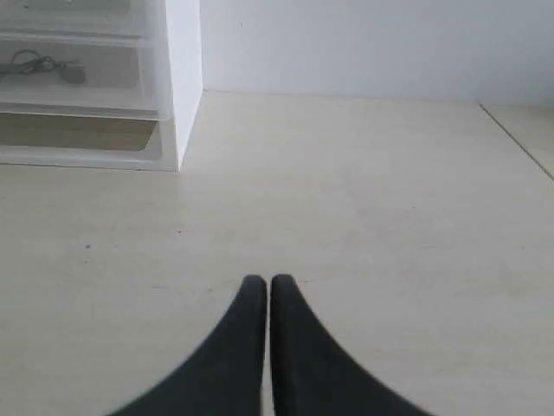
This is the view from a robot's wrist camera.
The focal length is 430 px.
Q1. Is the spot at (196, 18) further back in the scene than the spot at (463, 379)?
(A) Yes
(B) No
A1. A

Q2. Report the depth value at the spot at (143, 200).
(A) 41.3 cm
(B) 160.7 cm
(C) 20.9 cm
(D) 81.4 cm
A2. A

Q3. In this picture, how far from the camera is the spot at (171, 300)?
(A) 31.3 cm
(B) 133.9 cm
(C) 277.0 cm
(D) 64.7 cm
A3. A

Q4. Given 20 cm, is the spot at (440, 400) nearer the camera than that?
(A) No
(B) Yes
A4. A

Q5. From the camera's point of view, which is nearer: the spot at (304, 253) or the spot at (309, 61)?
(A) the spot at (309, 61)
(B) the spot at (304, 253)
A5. B

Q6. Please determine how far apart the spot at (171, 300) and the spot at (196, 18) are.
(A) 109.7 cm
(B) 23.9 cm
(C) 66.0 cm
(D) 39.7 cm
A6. D

